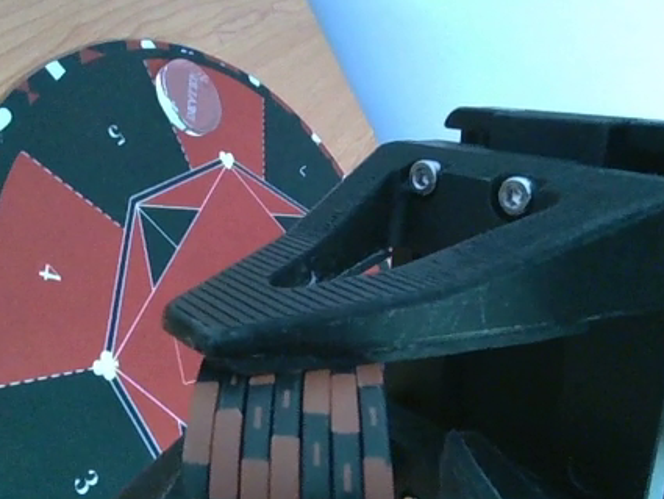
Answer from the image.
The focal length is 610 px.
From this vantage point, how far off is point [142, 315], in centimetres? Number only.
38
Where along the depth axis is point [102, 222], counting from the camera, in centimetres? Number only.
38
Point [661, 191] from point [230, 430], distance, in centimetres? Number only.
7
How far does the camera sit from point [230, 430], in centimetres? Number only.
7
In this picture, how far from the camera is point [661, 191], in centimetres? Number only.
9
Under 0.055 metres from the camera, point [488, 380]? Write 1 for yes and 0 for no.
0
